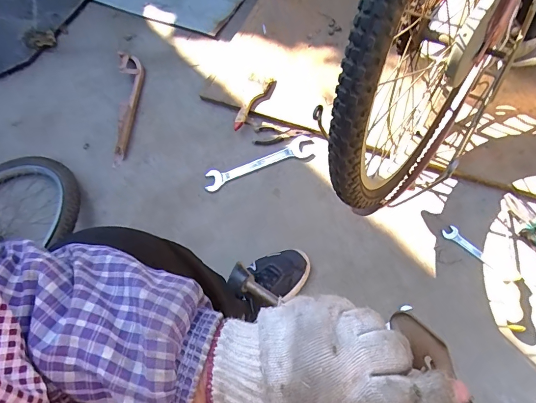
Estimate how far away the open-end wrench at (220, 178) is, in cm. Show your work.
Edge pixels: (205, 186), (313, 148)
Physical span across the view ≈ 28.3 cm
Span in the image = √((313 - 205)² + (186 - 148)²) = 114 px
Focal length ≈ 370 px
Depth = focal length · physical span / span in the image = 370 · 28.3 / 114 = 91.9 cm
